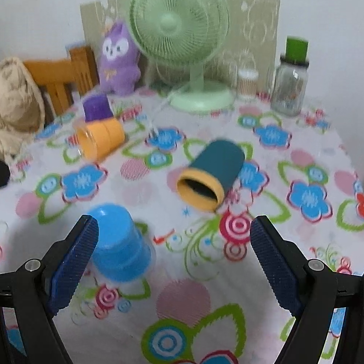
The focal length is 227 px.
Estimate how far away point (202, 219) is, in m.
0.30
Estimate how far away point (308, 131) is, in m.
0.44
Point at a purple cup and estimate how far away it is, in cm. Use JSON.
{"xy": [97, 107], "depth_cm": 41.7}
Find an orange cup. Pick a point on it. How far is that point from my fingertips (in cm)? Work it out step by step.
Where the fingertips would meet: pixel (175, 220), depth ≈ 12.9 cm
Orange cup: pixel (100, 137), depth ≈ 37.4 cm
Forward = object depth - fingertip depth = 37.4 - 12.9 = 24.5 cm
Right of the fingertips ≈ -12.6 cm
Down from the fingertips ≈ -7.2 cm
Straight-line distance = sqrt(forward^2 + right^2 + down^2) = sqrt(24.5^2 + (-12.6)^2 + (-7.2)^2) = 28.5 cm
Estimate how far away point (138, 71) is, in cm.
60.2
